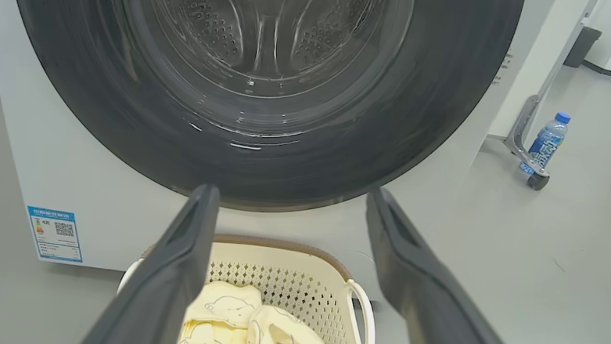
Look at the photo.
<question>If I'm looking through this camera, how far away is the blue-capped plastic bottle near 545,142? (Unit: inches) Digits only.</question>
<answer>46.4</answer>
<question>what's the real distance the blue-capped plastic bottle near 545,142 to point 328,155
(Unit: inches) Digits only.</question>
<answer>39.8</answer>
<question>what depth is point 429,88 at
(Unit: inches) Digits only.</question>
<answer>15.9</answer>
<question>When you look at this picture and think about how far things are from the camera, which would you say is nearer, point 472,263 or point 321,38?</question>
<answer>point 321,38</answer>
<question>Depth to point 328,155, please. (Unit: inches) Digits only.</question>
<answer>17.7</answer>
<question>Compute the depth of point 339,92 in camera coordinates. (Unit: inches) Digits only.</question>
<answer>17.9</answer>
